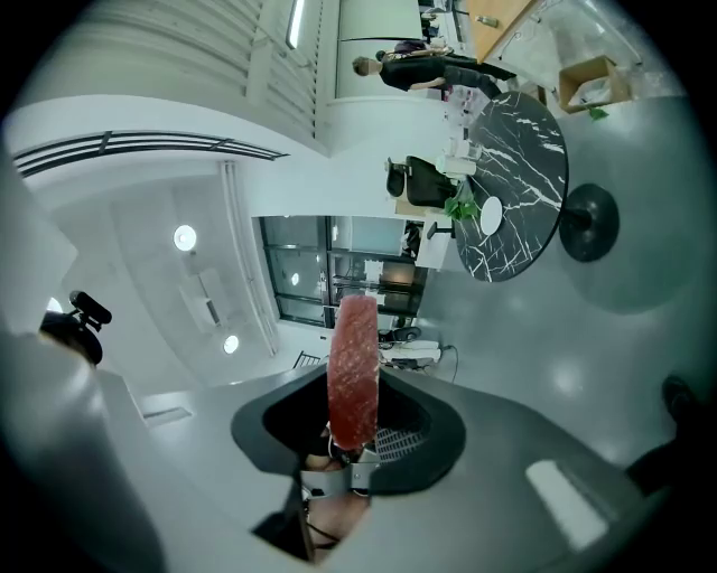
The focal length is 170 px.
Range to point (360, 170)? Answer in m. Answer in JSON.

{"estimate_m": 3.003}

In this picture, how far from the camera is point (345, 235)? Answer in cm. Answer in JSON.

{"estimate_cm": 409.2}

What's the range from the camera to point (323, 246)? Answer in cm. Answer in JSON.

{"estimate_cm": 429.4}

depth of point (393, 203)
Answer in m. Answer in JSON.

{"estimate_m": 3.218}

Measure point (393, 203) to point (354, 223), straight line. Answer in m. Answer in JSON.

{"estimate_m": 1.062}

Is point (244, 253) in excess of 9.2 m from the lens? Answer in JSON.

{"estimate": false}

